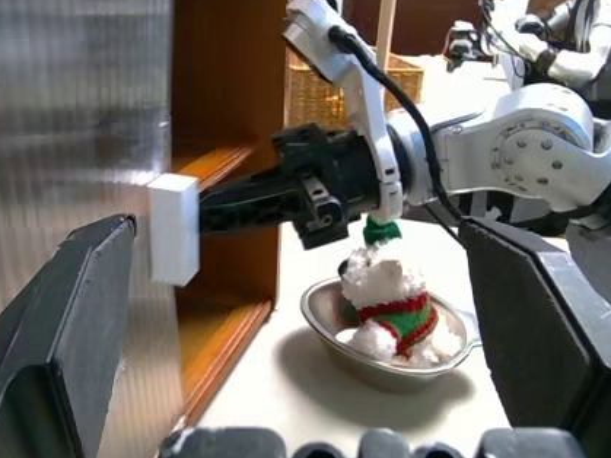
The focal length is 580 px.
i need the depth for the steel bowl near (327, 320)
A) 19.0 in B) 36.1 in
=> A)
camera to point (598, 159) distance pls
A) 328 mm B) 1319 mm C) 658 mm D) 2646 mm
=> A)
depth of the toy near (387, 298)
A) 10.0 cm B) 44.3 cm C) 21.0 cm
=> B)
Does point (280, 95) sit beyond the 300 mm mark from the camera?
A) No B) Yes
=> B)
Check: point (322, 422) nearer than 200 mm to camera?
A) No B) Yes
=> A)
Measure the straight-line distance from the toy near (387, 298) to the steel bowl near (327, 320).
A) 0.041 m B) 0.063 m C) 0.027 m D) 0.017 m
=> B)
